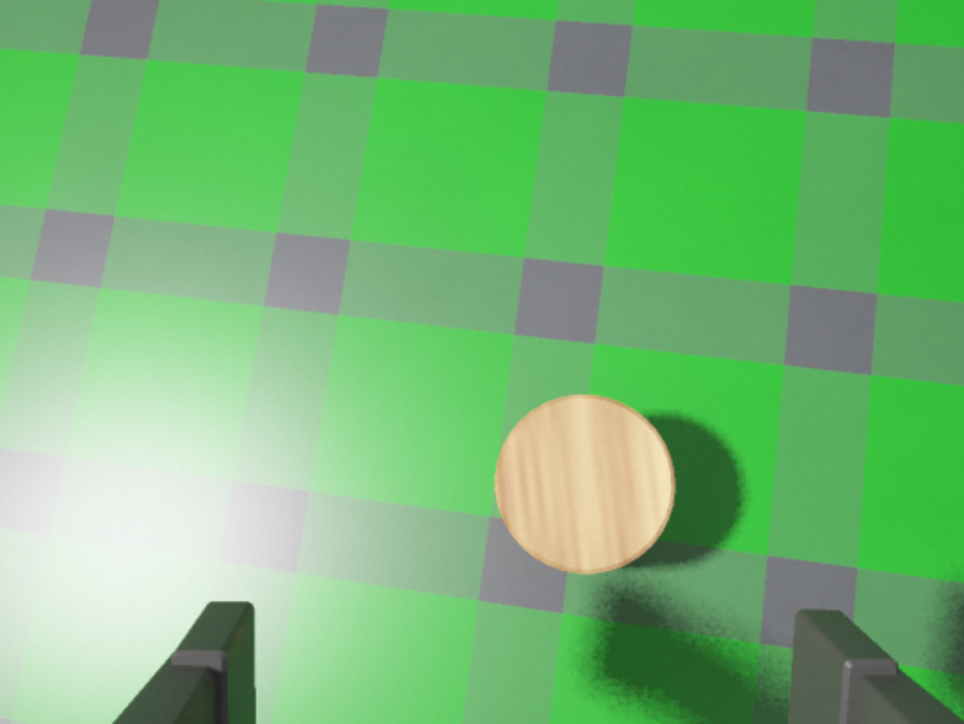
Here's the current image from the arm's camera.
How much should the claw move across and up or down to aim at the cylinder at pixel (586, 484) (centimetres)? right: 1.6; up: 1.2
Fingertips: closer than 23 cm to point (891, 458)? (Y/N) Y
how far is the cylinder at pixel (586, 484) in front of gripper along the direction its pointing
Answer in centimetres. 5.6
